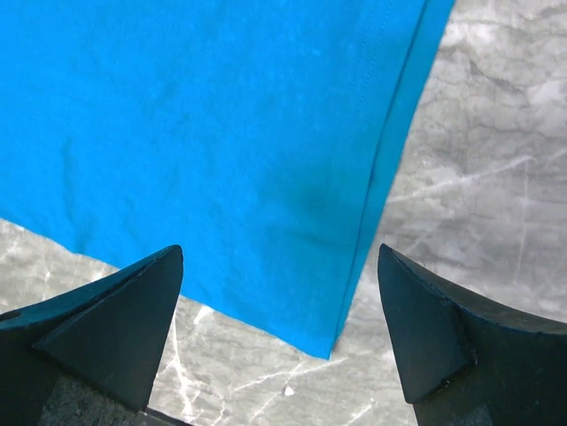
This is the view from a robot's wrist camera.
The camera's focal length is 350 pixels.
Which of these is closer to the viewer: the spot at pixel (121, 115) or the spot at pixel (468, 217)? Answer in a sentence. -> Of the spot at pixel (121, 115) and the spot at pixel (468, 217), nearest the camera position is the spot at pixel (468, 217).
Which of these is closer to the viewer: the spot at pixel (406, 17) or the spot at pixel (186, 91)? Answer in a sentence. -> Of the spot at pixel (406, 17) and the spot at pixel (186, 91), nearest the camera position is the spot at pixel (406, 17).
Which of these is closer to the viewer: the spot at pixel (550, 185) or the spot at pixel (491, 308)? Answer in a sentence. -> Of the spot at pixel (550, 185) and the spot at pixel (491, 308), nearest the camera position is the spot at pixel (491, 308).
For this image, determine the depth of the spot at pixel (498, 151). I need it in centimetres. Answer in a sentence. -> The spot at pixel (498, 151) has a depth from the camera of 16.5 cm.
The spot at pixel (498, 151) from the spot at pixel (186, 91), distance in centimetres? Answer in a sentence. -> A string stretched from the spot at pixel (498, 151) to the spot at pixel (186, 91) would measure 16.5 cm.
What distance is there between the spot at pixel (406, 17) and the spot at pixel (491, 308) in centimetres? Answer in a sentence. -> Taking depth into account, the spot at pixel (406, 17) and the spot at pixel (491, 308) are 13.4 cm apart.
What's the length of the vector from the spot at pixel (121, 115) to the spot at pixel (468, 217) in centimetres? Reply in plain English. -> Straight-line distance, the spot at pixel (121, 115) to the spot at pixel (468, 217): 20.6 cm.
